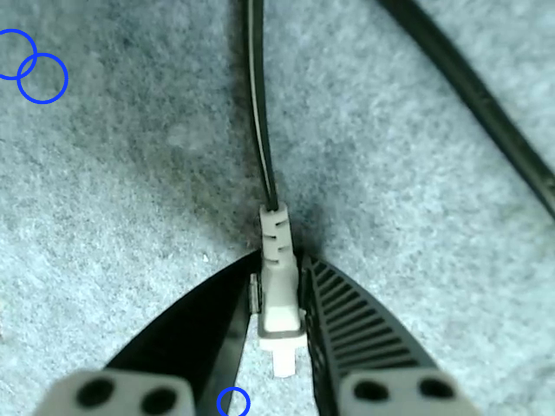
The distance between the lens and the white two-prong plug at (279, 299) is 0.12 m.
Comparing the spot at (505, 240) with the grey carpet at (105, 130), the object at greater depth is the grey carpet at (105, 130).
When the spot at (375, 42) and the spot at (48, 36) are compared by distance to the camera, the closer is the spot at (375, 42).
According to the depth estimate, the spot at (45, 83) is 0.12 m from the camera.
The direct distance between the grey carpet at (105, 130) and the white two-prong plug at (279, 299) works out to 0.07 m.
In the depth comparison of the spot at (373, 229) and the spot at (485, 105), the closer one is the spot at (485, 105).
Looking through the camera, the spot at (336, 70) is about 0.09 m away.
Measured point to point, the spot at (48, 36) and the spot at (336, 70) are 0.08 m apart.
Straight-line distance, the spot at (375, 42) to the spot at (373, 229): 0.05 m.
